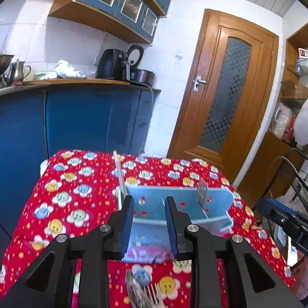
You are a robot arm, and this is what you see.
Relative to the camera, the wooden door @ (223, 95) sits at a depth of 49.6 inches.
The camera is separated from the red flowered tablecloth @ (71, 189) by 10.8 inches.
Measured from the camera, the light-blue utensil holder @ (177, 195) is 8.4 inches away.
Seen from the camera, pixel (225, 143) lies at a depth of 56.1 inches.
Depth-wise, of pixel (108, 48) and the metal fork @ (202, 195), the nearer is the metal fork @ (202, 195).
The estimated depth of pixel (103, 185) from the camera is 12.6 inches.
